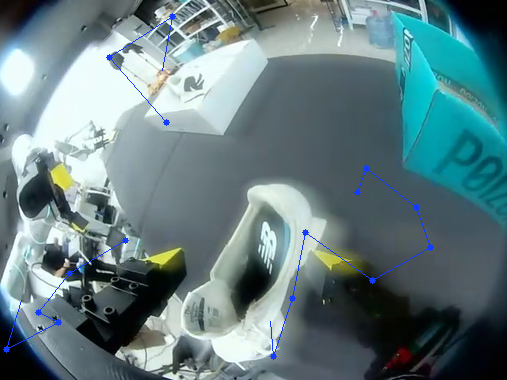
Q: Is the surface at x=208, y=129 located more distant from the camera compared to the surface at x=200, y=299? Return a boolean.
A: true
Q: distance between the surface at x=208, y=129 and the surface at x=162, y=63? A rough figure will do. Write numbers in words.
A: four thousand eight hundred seventy-two millimetres
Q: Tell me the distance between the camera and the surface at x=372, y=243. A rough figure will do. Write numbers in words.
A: one hundred eighty-four millimetres
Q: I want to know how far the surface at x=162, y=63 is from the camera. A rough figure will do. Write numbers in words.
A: three thousand one hundred seventy-two millimetres
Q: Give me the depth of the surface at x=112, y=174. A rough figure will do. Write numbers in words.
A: eight hundred sixty-two millimetres
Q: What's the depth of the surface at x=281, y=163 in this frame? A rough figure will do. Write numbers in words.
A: two hundred ninety millimetres
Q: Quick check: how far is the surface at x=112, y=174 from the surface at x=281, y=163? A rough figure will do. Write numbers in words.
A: one thousand one hundred forty-six millimetres
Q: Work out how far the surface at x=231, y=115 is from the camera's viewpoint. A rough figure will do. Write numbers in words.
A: three hundred eighty-five millimetres
